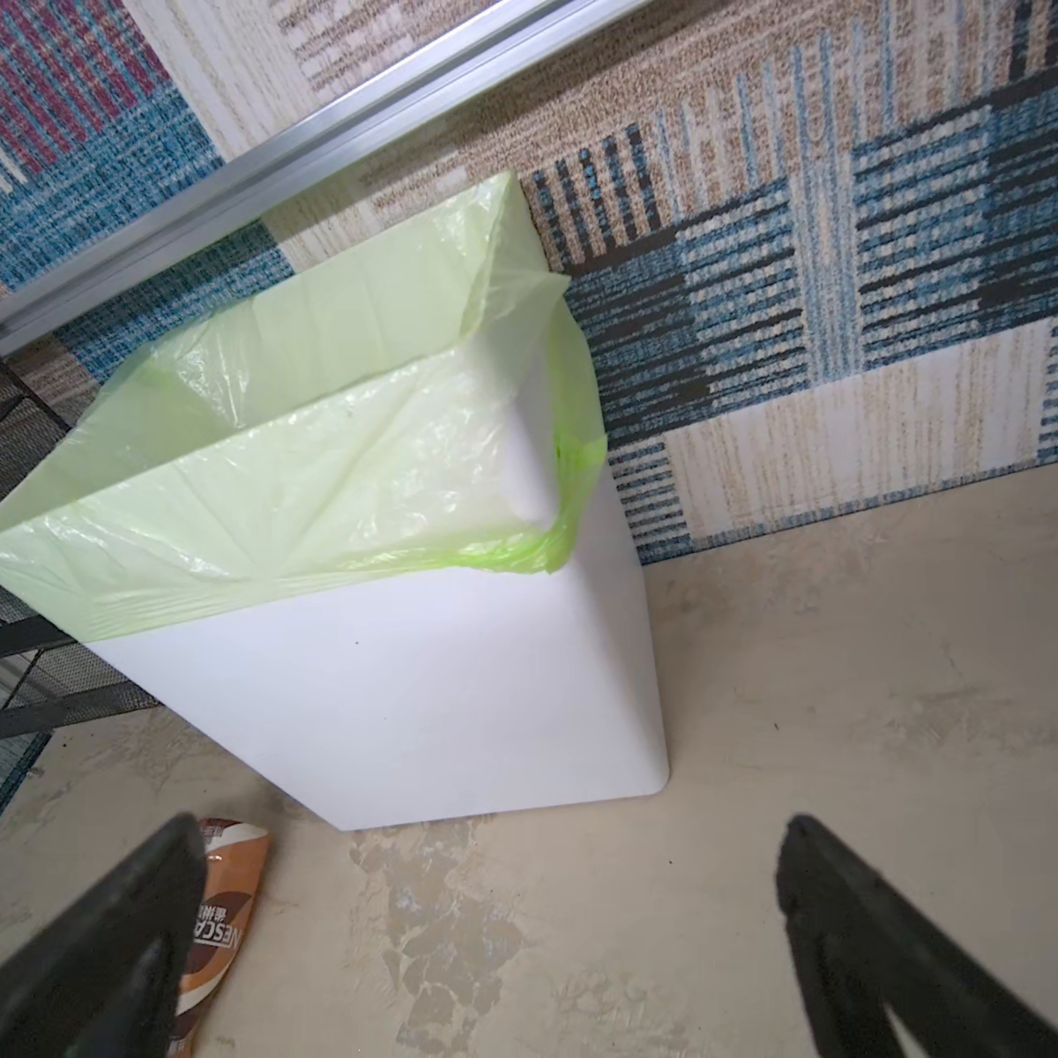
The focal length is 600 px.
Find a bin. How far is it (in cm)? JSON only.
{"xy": [318, 523], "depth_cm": 24.4}
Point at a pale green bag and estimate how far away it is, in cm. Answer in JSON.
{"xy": [277, 460], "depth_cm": 22.7}
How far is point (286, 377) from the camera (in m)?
0.435
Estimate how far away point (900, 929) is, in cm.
7.1
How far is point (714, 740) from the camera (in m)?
0.397
